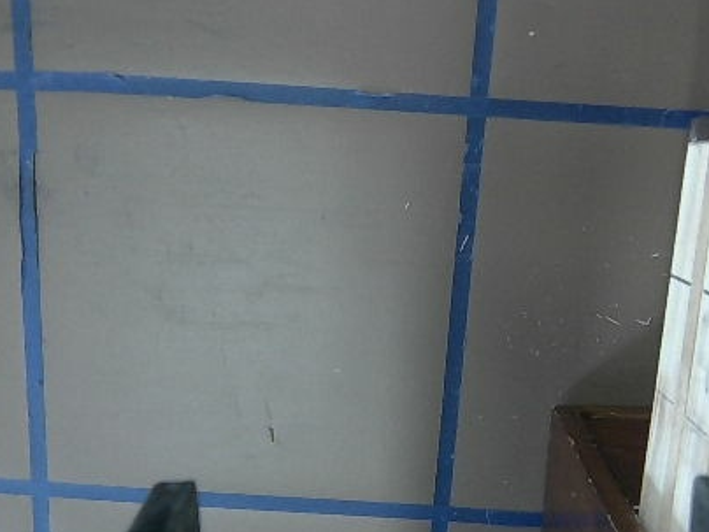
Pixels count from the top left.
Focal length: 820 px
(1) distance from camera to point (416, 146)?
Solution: 43.7 cm.
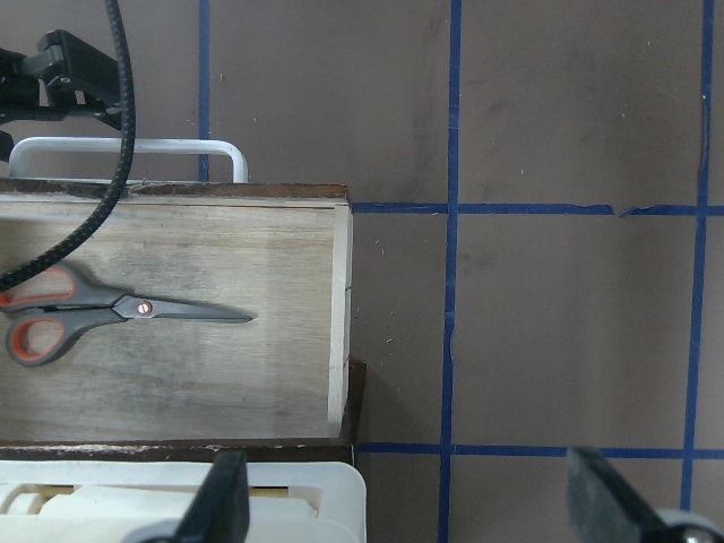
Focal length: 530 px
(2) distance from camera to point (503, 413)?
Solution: 51.9 cm.
